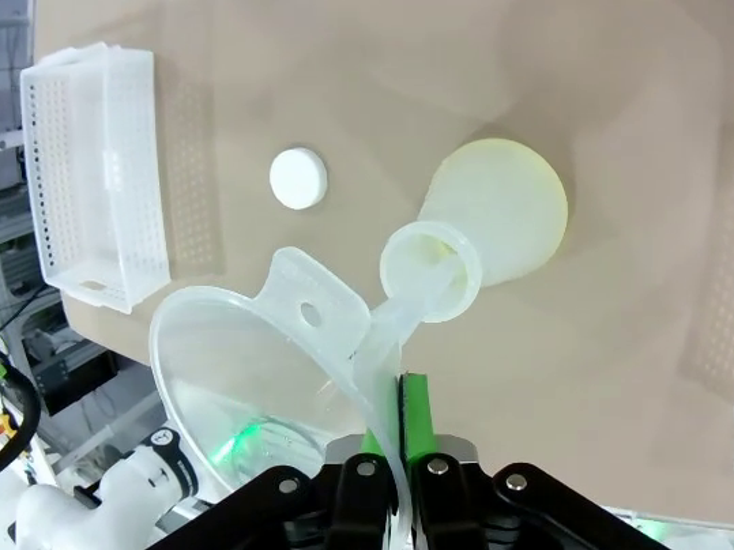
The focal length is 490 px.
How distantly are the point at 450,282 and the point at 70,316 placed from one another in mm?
733

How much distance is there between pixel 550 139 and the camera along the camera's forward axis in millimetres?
329

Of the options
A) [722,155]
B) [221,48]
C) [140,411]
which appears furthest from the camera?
[140,411]

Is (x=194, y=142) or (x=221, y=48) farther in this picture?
(x=194, y=142)

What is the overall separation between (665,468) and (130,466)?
70.5cm

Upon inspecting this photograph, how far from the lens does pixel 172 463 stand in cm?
68.3

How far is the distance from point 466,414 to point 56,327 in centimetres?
211.7

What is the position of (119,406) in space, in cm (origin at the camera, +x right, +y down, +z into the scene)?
(-135.2, 71.2, 238.5)

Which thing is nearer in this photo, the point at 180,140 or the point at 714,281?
the point at 714,281

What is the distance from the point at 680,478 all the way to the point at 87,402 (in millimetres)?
3025

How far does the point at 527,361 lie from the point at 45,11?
77.6 centimetres

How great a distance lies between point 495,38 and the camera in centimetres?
32.2

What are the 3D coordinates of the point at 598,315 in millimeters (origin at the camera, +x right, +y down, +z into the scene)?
(179, 31, 351)

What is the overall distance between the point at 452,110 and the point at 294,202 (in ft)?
0.521

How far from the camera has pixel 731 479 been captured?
32.8 cm

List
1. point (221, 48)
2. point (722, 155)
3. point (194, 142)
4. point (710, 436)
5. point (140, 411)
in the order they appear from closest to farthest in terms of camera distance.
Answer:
point (722, 155), point (710, 436), point (221, 48), point (194, 142), point (140, 411)

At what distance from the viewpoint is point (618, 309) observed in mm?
343

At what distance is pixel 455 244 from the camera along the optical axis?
0.211 m

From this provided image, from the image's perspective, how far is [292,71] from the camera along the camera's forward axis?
1.318ft

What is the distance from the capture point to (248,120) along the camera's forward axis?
438mm

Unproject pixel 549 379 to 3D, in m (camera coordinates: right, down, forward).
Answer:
(0.152, 0.087, 0.386)

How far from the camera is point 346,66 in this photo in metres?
0.379

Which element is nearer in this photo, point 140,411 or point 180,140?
point 180,140
